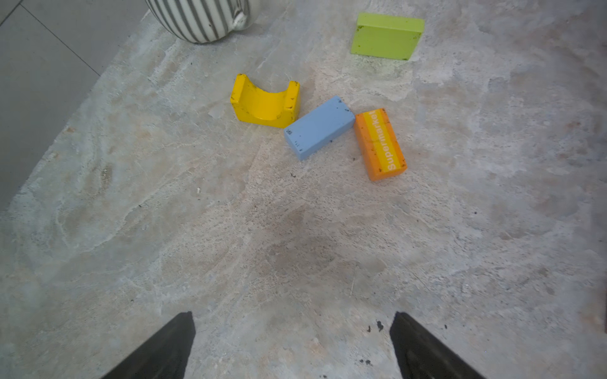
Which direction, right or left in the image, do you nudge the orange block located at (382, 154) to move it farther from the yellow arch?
right
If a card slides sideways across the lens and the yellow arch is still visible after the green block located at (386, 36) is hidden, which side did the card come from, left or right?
right
